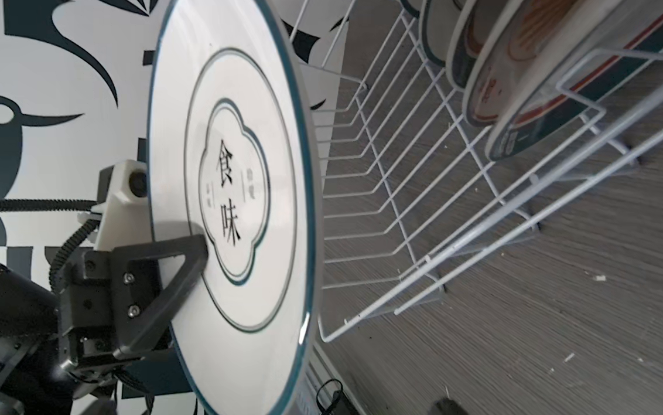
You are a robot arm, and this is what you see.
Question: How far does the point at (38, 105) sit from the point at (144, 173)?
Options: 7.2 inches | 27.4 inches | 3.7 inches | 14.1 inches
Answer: 14.1 inches

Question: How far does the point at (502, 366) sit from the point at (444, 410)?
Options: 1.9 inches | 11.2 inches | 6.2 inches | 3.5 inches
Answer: 11.2 inches

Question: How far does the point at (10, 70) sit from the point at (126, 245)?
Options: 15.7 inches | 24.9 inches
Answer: 15.7 inches

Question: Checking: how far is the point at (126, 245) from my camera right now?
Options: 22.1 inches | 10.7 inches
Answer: 10.7 inches

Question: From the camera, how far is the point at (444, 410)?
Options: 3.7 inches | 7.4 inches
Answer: 3.7 inches

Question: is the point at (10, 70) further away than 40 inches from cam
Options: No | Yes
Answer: No

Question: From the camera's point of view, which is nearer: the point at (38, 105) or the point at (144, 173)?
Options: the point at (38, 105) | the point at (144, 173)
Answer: the point at (144, 173)

